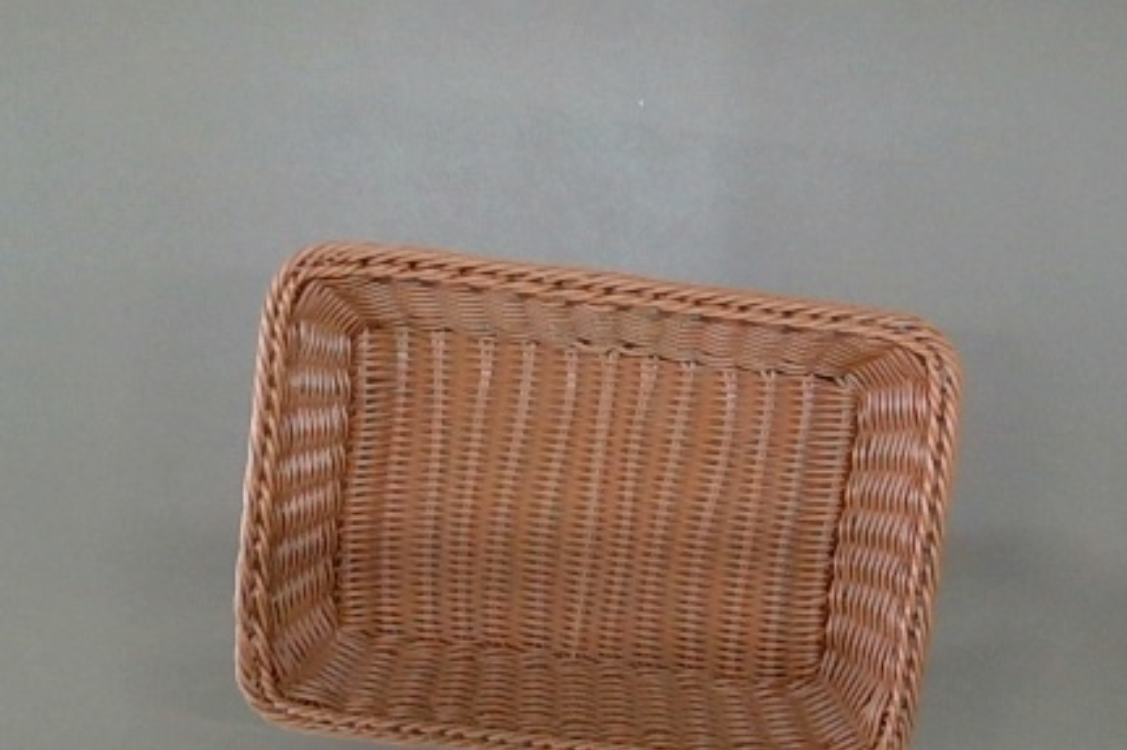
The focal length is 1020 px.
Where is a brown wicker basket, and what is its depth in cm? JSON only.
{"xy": [592, 516], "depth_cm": 55.8}
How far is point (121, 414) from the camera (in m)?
0.558
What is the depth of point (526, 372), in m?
0.549
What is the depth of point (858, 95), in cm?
54.8
